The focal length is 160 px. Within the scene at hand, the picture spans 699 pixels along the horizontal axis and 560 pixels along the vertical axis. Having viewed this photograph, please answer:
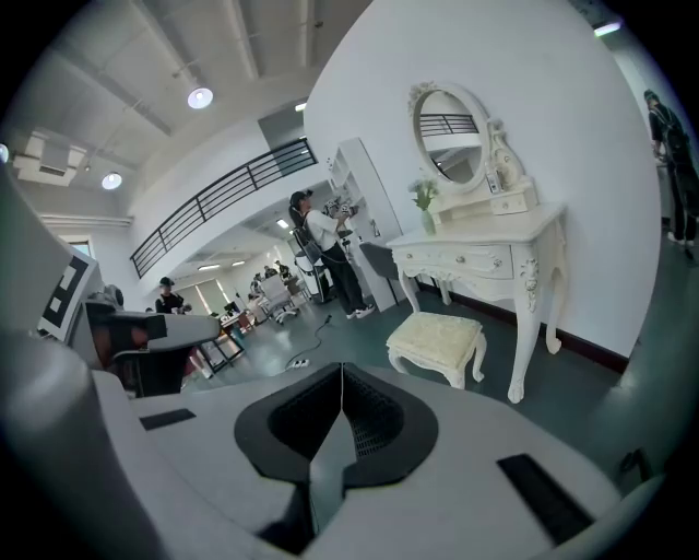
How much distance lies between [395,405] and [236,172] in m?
4.772

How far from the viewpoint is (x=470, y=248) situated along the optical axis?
0.522m

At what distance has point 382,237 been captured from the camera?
5.836ft

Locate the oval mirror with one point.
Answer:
(450, 124)

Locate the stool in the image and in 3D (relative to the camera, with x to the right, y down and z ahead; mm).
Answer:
[439,342], at (372, 261, 595)

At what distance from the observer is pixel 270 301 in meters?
3.303

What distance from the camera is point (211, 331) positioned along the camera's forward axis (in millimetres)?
141

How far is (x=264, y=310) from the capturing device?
12.121ft

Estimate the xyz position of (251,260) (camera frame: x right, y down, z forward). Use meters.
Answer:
(-2.846, -0.523, 4.491)

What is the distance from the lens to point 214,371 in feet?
7.137

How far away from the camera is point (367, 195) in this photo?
5.500ft

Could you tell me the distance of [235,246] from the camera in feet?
14.122

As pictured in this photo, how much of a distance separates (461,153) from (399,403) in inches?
46.59

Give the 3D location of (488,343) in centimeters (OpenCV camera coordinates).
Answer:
(90.6, 42.1, 83.1)

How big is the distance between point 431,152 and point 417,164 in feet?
0.563

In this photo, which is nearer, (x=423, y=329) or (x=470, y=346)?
(x=470, y=346)

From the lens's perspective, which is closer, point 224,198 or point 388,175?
point 388,175

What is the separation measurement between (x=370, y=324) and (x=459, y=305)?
2.976 feet

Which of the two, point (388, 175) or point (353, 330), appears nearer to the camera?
point (388, 175)
